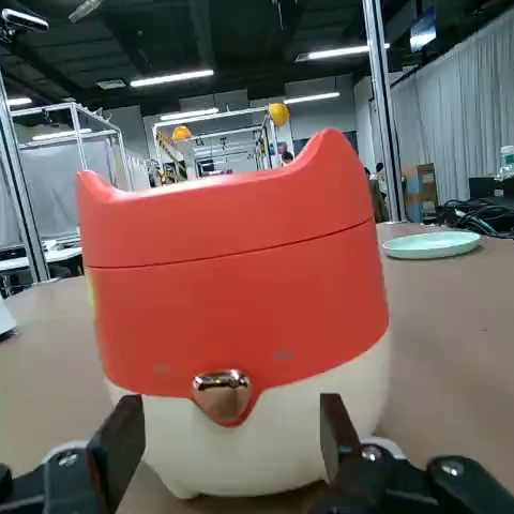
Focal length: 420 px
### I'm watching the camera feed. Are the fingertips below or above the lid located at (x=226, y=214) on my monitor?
The fingertips appear below the lid located at (x=226, y=214) in the photo.

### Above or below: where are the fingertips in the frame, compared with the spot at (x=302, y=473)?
The fingertips appear above the spot at (x=302, y=473) in the frame.

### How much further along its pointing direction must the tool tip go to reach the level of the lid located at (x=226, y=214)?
Roughly 0.028 m ahead of the tips.

